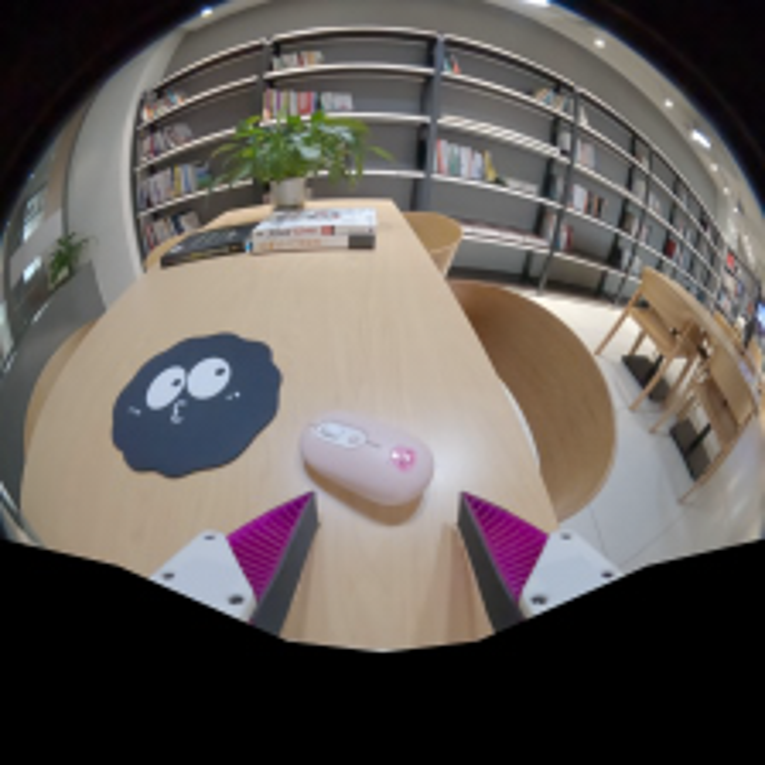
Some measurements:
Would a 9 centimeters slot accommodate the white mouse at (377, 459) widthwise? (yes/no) Yes
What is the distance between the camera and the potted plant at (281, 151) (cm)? 52.1 centimeters
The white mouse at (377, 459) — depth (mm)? 195 millimeters
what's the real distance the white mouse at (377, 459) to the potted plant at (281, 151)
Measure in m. 0.725 meters
